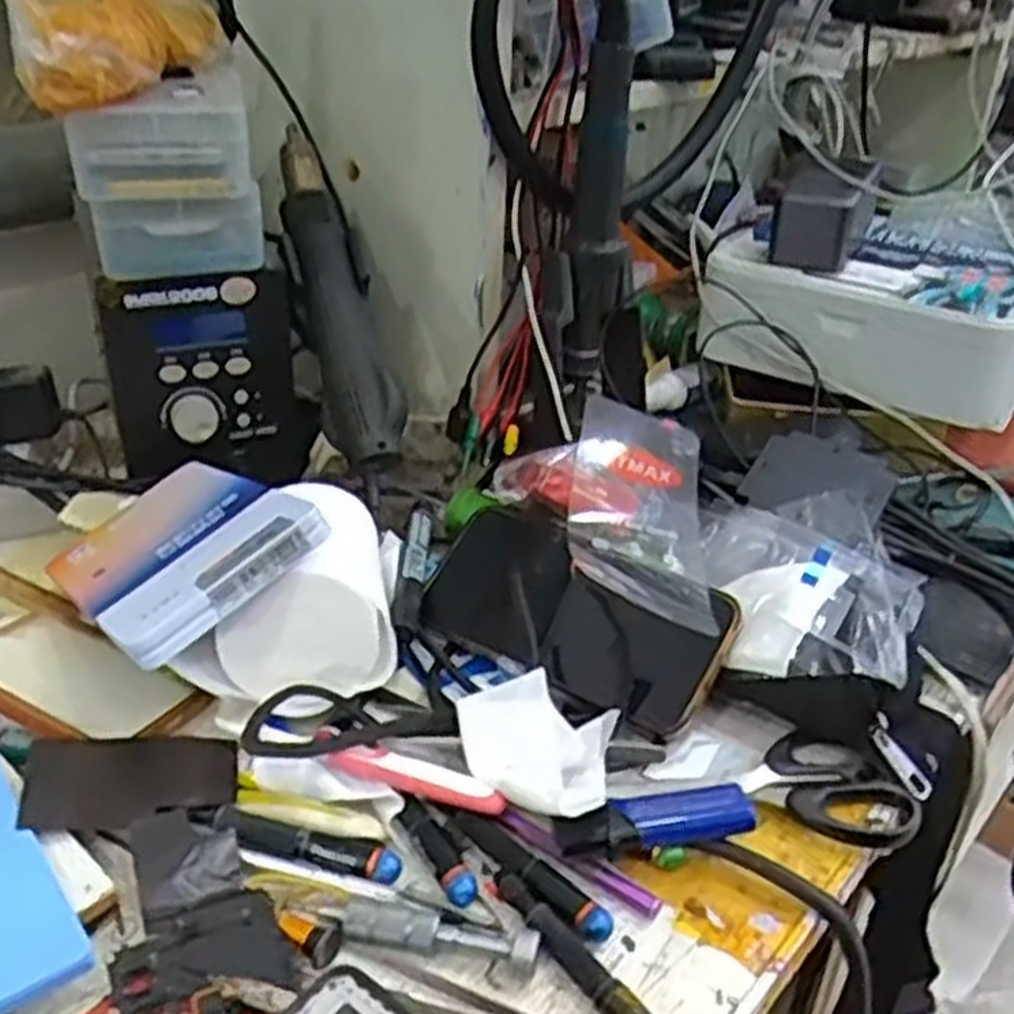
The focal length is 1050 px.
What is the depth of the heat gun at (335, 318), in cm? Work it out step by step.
Opposite edges: (299, 129), (369, 468)
Actual span ≈ 21.3 cm
Span in pixels = √((369 − 299)² + (468 − 129)²) = 346 px
Depth = focal length × actual span ÷ span in pixels = 1050 × 21.3 ÷ 346 = 64.6 cm
